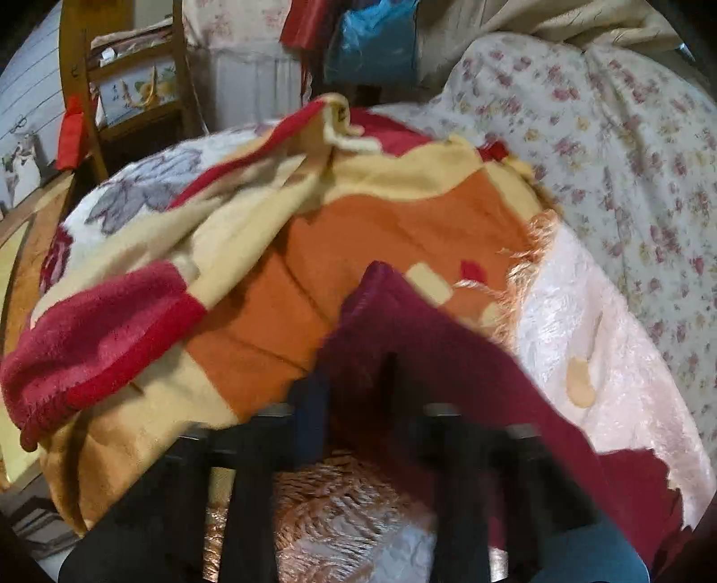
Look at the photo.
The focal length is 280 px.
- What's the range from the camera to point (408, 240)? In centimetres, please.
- ~16.5 cm
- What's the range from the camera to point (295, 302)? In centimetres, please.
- ~12.3 cm
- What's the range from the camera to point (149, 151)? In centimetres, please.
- ~63.6 cm
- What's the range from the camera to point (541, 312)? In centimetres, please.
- ~16.7 cm
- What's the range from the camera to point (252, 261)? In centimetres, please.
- ~12.1 cm
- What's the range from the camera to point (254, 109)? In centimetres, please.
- ~75.6 cm
